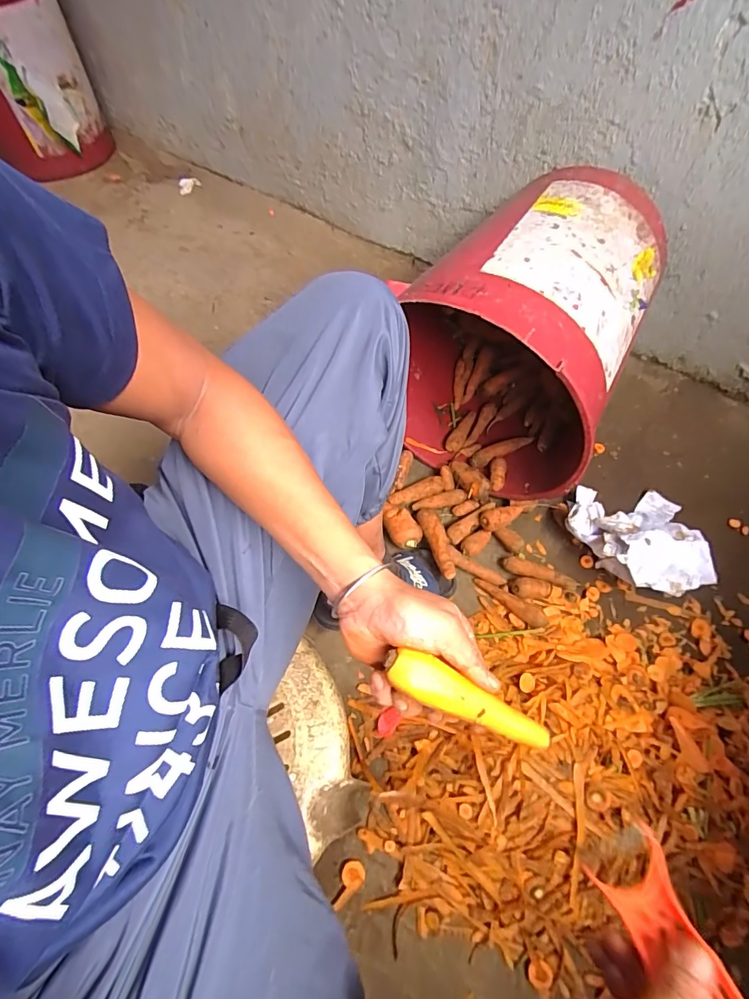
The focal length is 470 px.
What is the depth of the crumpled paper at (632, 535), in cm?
86.7
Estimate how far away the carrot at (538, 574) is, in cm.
86.4
